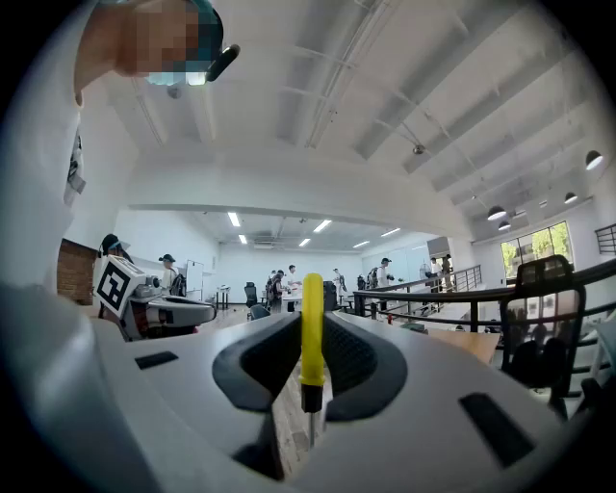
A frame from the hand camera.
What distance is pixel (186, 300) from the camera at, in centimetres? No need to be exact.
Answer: Approximately 20 cm.
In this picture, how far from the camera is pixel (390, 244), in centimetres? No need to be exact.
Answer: Approximately 570 cm.
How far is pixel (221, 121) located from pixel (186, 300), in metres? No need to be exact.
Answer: Approximately 2.62 m.
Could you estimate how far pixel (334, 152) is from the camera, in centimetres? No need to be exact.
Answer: Approximately 252 cm.
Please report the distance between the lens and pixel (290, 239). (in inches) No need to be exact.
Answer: Approximately 241 in.
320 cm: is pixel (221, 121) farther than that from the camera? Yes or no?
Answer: No.
